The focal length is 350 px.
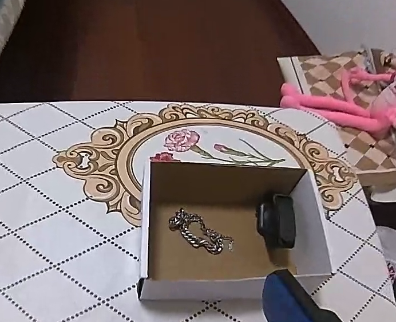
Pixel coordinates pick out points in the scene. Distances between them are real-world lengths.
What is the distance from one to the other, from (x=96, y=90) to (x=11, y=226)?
2.822ft

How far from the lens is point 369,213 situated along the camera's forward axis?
44.0cm

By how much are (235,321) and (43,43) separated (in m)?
1.294

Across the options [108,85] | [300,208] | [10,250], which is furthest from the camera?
[108,85]

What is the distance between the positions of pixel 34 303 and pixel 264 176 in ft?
0.875

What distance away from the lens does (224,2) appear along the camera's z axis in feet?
5.551

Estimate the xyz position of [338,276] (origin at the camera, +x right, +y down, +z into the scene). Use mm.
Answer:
(171, 131, 376)

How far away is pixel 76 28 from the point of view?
1.342 m

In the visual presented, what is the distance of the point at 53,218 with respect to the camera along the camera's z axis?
355 millimetres

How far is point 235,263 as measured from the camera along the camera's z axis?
36.3 cm

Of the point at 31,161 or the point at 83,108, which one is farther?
the point at 83,108

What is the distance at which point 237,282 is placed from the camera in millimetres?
283

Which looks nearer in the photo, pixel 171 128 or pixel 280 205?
pixel 280 205

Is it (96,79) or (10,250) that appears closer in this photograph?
(10,250)

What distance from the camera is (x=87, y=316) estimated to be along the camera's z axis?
29.9 centimetres

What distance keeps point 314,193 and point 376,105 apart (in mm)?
688

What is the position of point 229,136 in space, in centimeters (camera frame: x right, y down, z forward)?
(4.4, -3.3, 47.6)

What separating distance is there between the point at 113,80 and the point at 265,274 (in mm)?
975

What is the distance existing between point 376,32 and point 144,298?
1.112 m

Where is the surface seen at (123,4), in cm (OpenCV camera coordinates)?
(-32.0, -74.0, 152.1)

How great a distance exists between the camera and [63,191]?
0.377 m

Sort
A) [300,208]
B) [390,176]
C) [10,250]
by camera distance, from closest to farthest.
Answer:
[10,250] < [300,208] < [390,176]

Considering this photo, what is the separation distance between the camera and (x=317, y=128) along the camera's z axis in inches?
20.46
